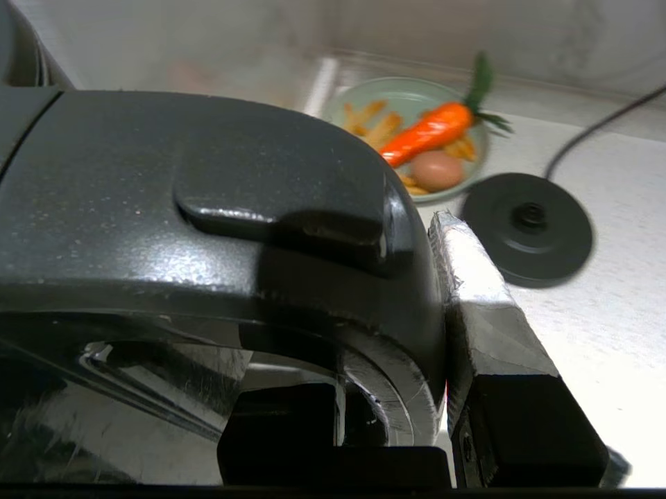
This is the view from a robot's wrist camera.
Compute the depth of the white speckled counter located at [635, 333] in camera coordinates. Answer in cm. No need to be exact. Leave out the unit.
42
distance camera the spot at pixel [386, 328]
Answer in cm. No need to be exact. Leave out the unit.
7
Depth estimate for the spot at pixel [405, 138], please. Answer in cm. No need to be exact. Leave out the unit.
52
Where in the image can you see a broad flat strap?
Broad flat strap not visible
